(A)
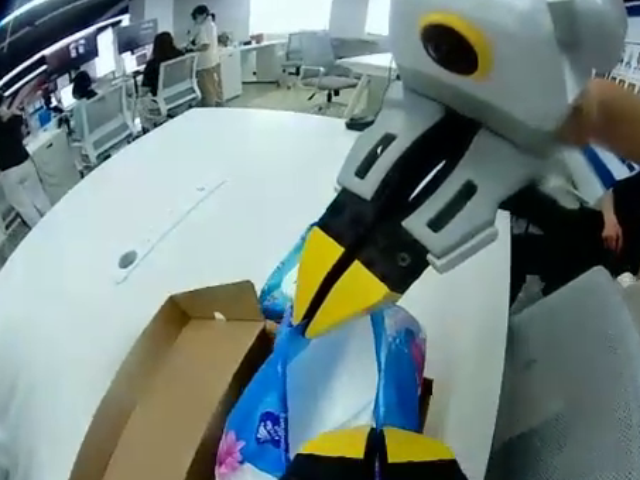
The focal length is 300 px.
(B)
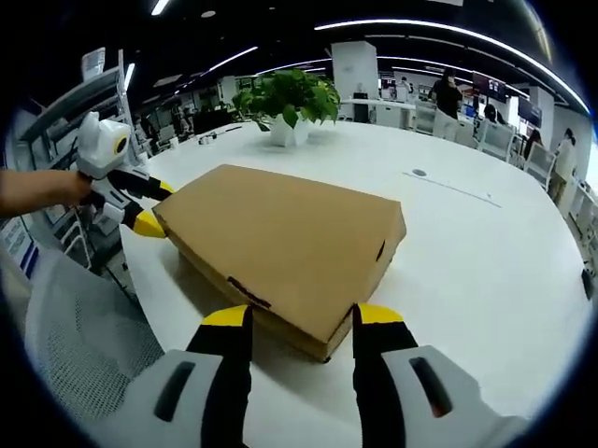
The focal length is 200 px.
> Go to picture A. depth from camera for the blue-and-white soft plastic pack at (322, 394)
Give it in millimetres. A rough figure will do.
120 mm
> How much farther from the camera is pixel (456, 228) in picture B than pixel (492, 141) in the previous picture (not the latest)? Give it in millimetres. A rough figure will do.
162 mm
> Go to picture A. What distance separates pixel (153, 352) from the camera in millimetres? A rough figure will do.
293 mm
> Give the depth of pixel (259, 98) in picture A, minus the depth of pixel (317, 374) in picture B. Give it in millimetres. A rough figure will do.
3425 mm
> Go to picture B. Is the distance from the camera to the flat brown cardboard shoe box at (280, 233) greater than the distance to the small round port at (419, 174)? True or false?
false
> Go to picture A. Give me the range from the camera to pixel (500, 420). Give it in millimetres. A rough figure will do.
261 mm
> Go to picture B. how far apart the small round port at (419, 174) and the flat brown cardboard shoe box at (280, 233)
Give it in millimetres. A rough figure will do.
442 mm
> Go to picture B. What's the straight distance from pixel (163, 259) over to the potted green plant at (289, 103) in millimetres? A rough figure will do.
555 mm
